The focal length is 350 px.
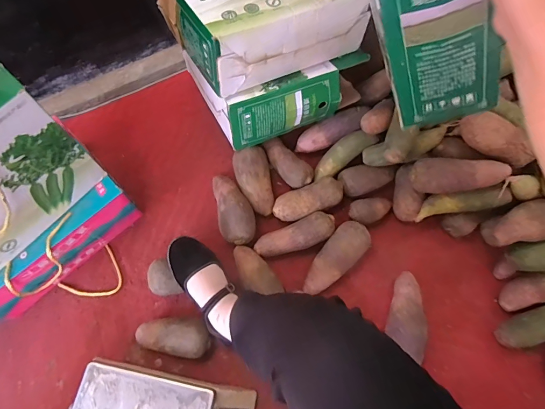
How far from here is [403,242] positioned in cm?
81.4

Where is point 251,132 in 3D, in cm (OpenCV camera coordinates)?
(-4.8, -16.4, 77.0)

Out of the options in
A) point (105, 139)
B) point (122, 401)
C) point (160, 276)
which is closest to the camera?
point (122, 401)

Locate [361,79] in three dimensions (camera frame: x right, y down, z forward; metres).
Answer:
(0.250, -0.354, 0.971)

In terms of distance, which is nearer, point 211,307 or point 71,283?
point 211,307

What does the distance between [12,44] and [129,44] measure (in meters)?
0.28

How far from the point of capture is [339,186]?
809mm

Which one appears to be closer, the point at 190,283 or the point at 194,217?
the point at 190,283

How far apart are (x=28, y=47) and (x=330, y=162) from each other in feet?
2.38

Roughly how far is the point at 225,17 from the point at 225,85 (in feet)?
0.39

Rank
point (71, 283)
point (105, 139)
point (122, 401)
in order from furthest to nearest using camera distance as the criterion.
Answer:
1. point (105, 139)
2. point (71, 283)
3. point (122, 401)

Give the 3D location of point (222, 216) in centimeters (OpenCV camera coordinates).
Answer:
(-11.1, 2.5, 76.6)

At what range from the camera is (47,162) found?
0.57 meters

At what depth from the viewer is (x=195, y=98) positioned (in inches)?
36.66

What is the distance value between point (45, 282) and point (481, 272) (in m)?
0.92

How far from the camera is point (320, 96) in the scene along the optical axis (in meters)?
0.77

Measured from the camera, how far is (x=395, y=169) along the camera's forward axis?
0.85 m

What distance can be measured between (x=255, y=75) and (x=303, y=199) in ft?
0.94

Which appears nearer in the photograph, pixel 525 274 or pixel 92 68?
pixel 525 274

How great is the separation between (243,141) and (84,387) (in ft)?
1.81

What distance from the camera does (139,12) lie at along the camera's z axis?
35.62 inches

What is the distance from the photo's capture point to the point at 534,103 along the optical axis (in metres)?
0.32

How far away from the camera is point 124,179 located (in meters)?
0.84
